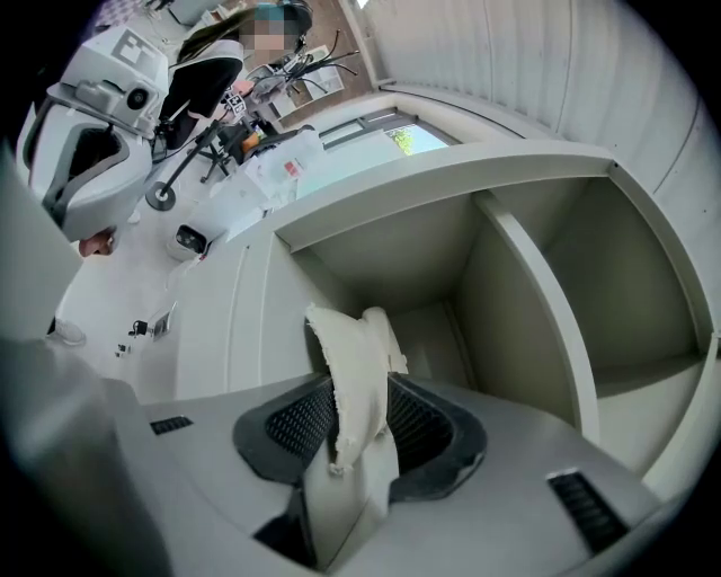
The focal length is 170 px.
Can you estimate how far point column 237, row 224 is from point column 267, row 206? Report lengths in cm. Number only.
59.6
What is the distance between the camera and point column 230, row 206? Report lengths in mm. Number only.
1003
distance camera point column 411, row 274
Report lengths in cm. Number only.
26.4
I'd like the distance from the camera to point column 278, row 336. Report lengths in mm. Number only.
104
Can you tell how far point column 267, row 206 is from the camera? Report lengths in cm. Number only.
161.5
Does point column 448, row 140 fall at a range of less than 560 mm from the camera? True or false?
False
